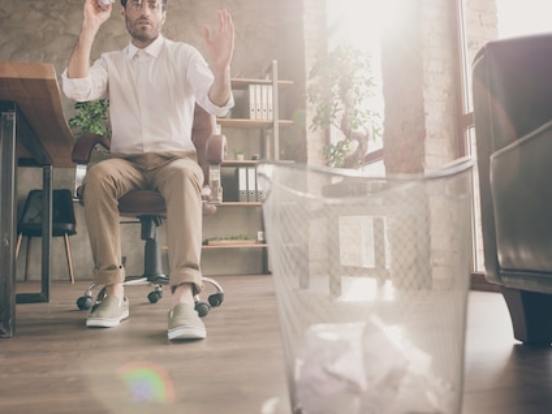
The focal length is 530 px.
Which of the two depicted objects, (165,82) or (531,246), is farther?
(165,82)

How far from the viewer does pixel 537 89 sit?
4.18 feet

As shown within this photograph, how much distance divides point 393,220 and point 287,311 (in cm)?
18

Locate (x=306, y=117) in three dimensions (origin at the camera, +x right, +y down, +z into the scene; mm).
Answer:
(274, -805, 4805)

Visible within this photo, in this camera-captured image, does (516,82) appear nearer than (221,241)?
Yes

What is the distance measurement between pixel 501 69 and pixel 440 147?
70.5 inches

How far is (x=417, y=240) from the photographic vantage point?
0.65 meters

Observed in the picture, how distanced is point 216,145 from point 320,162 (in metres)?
2.79

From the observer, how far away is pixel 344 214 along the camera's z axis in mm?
695

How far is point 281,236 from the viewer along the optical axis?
68 cm

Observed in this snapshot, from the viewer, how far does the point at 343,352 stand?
629 mm

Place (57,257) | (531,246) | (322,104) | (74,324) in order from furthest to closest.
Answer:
1. (57,257)
2. (322,104)
3. (74,324)
4. (531,246)

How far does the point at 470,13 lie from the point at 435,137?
2.48 ft

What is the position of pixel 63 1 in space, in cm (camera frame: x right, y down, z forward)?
(-197, -190, 484)

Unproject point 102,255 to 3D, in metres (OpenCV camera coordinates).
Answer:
(-0.59, 0.17, 1.80)

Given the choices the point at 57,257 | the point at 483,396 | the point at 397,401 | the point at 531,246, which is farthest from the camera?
the point at 57,257

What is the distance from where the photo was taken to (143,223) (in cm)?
271

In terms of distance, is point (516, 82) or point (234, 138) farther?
point (234, 138)

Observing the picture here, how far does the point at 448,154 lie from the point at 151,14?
1.81m

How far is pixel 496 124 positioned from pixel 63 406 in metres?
1.12

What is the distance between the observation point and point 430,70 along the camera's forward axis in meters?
3.06

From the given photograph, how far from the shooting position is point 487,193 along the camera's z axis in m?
1.35

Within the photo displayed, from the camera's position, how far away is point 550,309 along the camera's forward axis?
1311 mm
